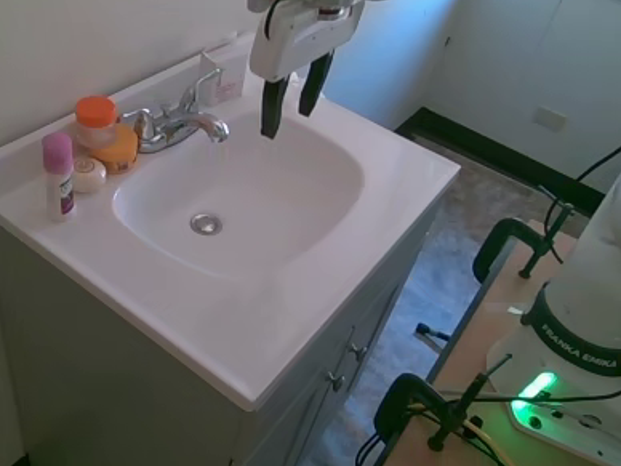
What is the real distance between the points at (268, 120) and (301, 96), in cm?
9.1
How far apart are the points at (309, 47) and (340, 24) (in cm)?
6.9
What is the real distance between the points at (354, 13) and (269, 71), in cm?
17.8
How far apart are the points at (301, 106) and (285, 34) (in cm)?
19.5
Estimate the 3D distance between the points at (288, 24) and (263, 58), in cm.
4.5
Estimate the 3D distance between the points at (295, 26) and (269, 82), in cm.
8.5
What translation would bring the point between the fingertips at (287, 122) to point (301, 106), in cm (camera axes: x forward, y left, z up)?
2.3, -2.2, 2.6
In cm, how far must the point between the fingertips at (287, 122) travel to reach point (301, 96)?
4.6
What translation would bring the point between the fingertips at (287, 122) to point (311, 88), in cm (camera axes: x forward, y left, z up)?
0.1, -3.2, 4.5
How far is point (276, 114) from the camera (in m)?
0.77
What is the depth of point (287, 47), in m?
0.68
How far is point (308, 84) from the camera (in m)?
0.83
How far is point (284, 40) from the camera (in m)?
0.67
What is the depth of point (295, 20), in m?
0.67
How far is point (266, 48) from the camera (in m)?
0.68
